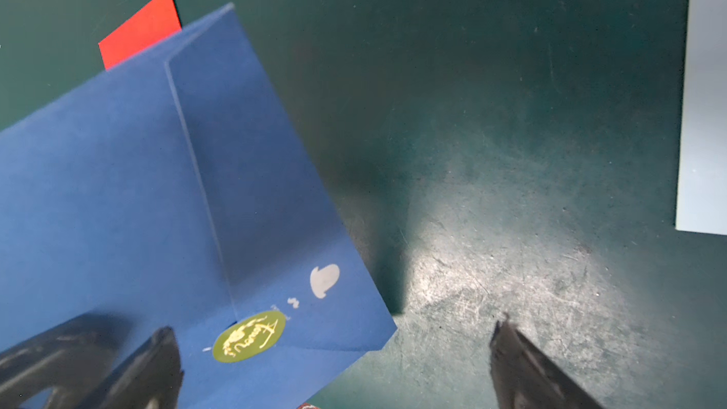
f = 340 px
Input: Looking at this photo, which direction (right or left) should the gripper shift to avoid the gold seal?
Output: right
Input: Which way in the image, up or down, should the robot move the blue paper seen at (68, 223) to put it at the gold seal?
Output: down
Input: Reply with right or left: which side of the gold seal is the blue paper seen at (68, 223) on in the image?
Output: left
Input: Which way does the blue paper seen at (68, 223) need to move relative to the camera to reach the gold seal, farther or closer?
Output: farther
